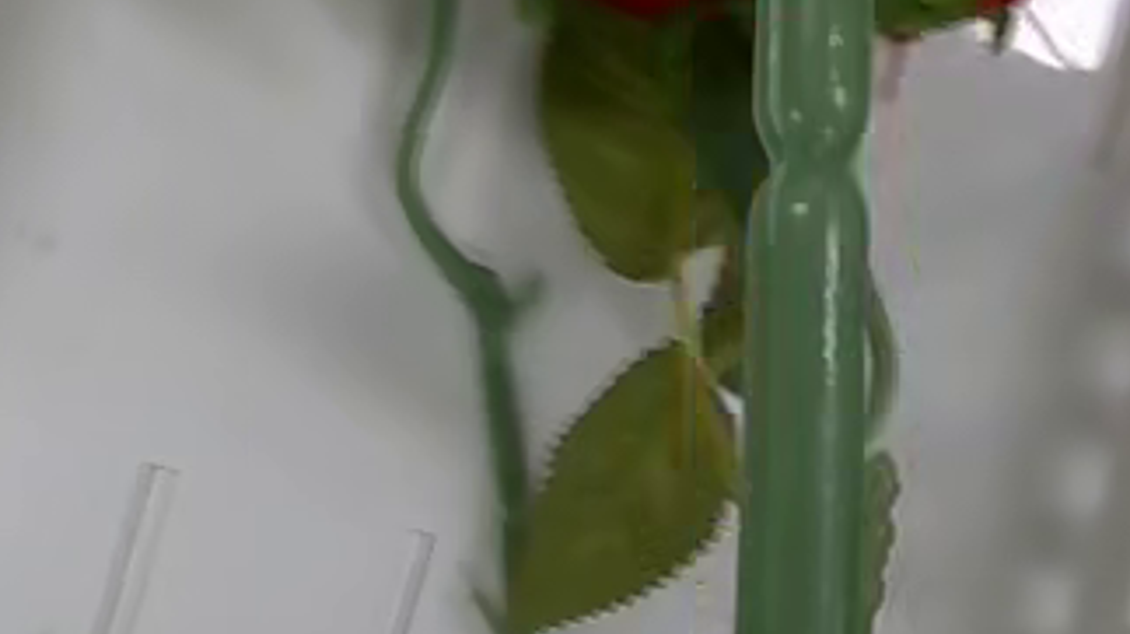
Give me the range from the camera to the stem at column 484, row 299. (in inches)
10

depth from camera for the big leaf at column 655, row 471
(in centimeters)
23

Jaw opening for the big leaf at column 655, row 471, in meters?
0.03

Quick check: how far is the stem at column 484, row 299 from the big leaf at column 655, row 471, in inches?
2

